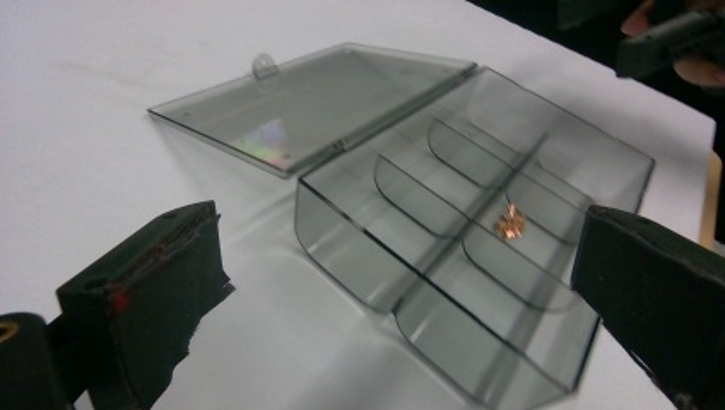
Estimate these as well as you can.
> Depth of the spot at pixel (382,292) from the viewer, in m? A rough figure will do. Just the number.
0.15
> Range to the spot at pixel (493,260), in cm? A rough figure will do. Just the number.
20
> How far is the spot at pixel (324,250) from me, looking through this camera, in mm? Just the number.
165
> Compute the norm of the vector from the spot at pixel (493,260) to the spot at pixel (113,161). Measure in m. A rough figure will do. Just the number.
0.21
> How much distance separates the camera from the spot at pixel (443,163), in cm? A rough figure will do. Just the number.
25
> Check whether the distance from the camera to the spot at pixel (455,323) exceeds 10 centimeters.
Yes
